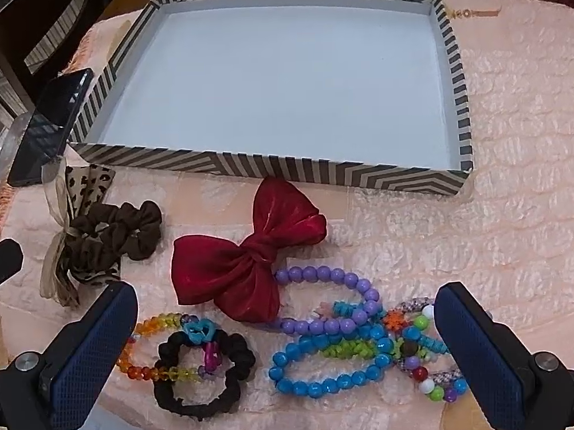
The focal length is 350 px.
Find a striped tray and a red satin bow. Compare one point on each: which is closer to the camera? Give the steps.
Striped tray: pixel (352, 71), depth: about 30.7 cm
Red satin bow: pixel (224, 273), depth: about 21.8 cm
Compare the depths: 21.8 < 30.7
Closer to the camera: red satin bow
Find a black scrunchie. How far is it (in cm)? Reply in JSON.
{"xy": [234, 348], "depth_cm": 19.7}
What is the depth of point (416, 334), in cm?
18.2
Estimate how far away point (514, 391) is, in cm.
5.5
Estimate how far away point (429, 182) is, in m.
0.223
